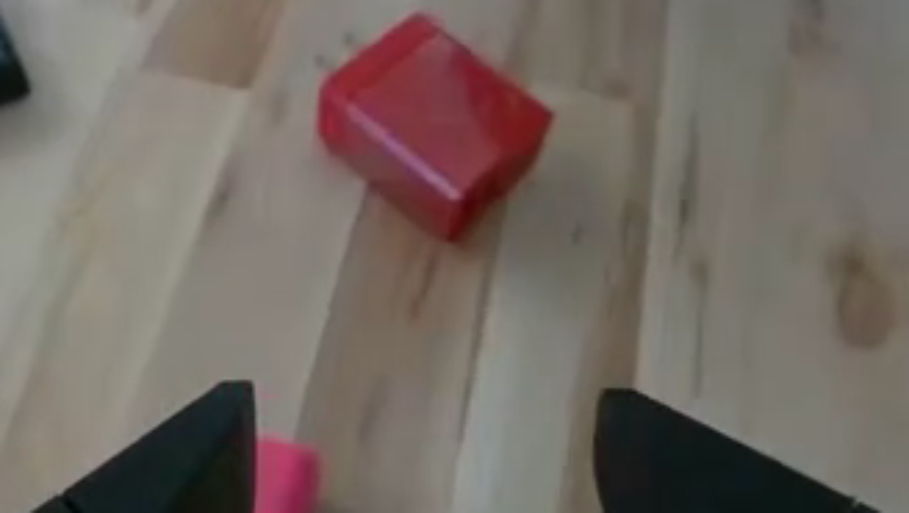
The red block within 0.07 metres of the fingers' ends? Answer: no
